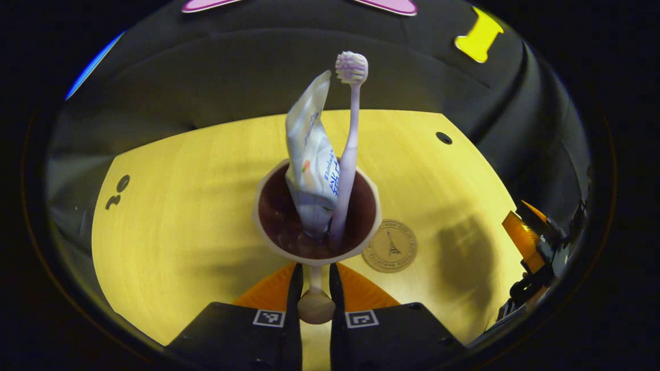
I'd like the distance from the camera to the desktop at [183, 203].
220 millimeters

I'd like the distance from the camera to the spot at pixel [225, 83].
222 millimeters

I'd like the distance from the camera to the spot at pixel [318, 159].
90 millimeters

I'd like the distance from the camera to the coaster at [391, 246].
233 millimeters

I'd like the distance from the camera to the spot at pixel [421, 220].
262 millimeters

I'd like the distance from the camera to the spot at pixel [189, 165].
258 millimeters

